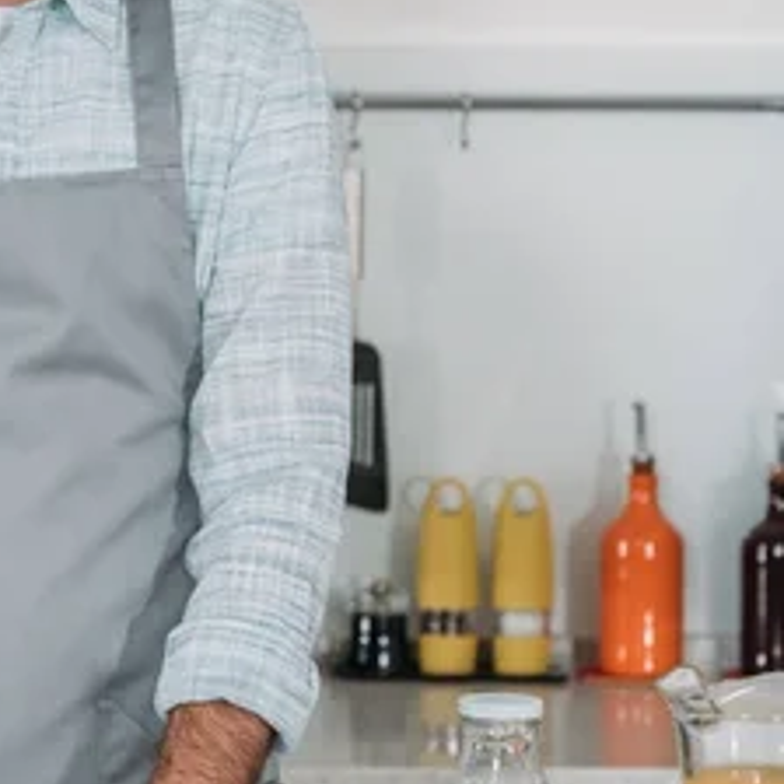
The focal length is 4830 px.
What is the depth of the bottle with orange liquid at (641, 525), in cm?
439.1
